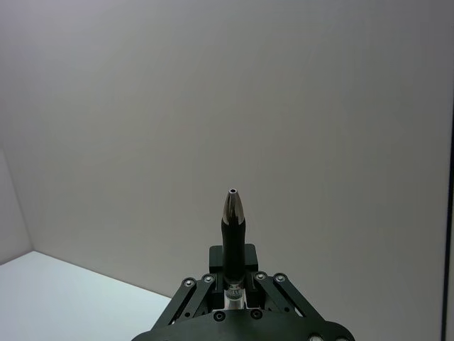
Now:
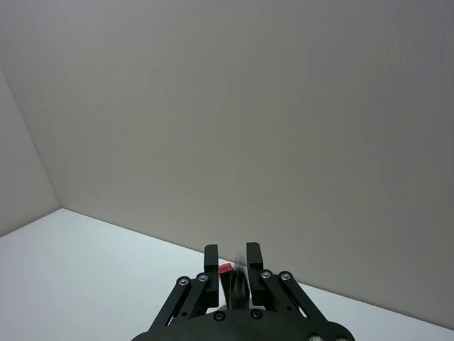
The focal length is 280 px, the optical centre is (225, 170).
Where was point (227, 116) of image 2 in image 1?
[191, 178]
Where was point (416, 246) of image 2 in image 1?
[338, 291]
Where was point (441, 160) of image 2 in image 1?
[347, 222]
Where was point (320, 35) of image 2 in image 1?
[259, 125]
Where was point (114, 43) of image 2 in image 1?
[101, 111]
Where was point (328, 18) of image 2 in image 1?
[264, 114]
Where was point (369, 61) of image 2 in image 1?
[294, 147]
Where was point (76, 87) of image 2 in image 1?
[63, 141]
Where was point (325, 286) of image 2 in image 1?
hidden
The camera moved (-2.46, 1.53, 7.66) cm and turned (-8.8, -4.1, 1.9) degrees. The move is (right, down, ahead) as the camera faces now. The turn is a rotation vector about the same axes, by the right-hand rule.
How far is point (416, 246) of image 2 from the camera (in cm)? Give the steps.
Same point in image 1: (338, 291)
Lens distortion: small
Corrected for the turn = (338, 291) rotated by (8.8, 4.1, -1.9) degrees = (359, 242)
Parallax in x = 359 - 416 = -57 px
Pixels from centre = 359 - 225 = 134 px
Depth = (focal length × move right - pixels from centre × move ahead) / parallax = (280 × (-2.46) - 134 × 7.66) / (-57) = (-688.8 - 1026.44) / (-57) = -1715.24 / (-57) = 30.1 cm
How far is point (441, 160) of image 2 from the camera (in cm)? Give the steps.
Same point in image 1: (347, 222)
Lens distortion: small
Corrected for the turn = (347, 222) rotated by (8.8, 4.1, -1.9) degrees = (371, 175)
Parallax in x = 371 - 441 = -70 px
Pixels from centre = 371 - 225 = 146 px
Depth = (focal length × move right - pixels from centre × move ahead) / parallax = (280 × (-2.46) - 146 × 7.66) / (-70) = (-688.8 - 1118.36) / (-70) = -1807.16 / (-70) = 25.8 cm
